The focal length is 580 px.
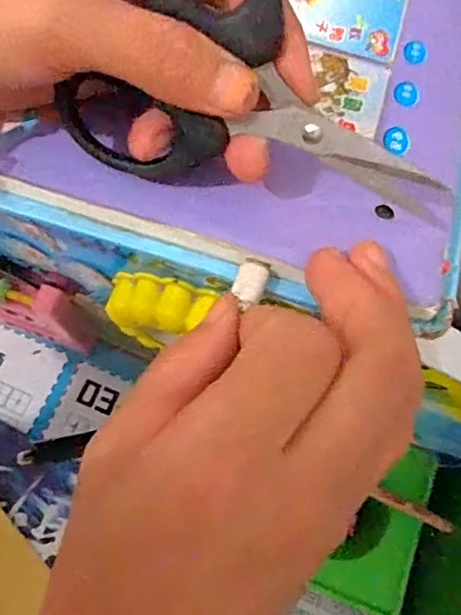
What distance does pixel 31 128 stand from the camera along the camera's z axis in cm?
20.2

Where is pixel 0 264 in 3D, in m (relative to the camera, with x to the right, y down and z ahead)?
(-0.126, -0.024, 0.312)

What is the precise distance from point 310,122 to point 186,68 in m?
0.04

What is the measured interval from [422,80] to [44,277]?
0.21 meters

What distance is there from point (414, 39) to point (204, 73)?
0.434 ft

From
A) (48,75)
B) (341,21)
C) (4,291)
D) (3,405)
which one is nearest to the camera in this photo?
(48,75)

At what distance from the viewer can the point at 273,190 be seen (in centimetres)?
19.8

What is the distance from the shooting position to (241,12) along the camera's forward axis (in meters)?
0.15

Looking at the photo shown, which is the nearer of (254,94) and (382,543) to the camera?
(254,94)

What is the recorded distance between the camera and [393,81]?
22.9 centimetres

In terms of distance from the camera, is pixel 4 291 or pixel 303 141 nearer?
pixel 303 141

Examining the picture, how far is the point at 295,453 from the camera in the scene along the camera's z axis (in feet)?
0.43

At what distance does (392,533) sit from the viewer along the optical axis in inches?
13.34

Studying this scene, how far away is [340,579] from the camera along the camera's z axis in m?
0.33

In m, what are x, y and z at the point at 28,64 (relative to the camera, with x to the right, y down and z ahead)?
(-0.056, -0.067, 0.155)

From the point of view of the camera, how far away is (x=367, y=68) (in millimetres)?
231

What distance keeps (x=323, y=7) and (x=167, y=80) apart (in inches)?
5.03

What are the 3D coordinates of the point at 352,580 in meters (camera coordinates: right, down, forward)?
(0.067, 0.150, 0.330)

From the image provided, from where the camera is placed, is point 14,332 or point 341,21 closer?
point 341,21

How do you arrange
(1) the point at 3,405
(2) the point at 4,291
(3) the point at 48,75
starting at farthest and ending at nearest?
(1) the point at 3,405 > (2) the point at 4,291 > (3) the point at 48,75

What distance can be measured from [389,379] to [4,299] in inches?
10.03

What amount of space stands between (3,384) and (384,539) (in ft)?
0.91

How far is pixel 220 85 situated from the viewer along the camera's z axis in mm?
158
